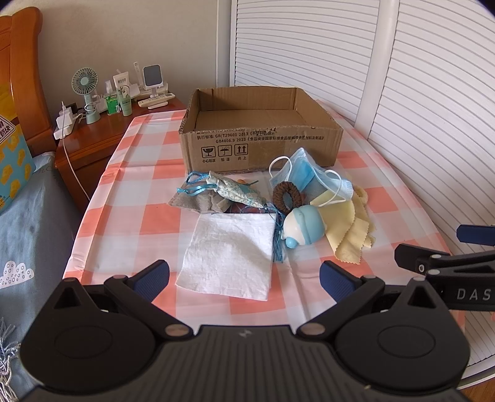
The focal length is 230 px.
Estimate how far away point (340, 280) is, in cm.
10.8
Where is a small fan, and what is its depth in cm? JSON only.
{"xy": [86, 92], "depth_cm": 59.5}
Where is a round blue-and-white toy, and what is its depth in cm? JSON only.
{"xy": [303, 227], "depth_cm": 24.5}
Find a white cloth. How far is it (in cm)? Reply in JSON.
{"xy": [230, 254], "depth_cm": 24.7}
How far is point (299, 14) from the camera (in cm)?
53.3
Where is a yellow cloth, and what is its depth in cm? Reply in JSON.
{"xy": [346, 228], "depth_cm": 26.8}
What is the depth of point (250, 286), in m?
0.219
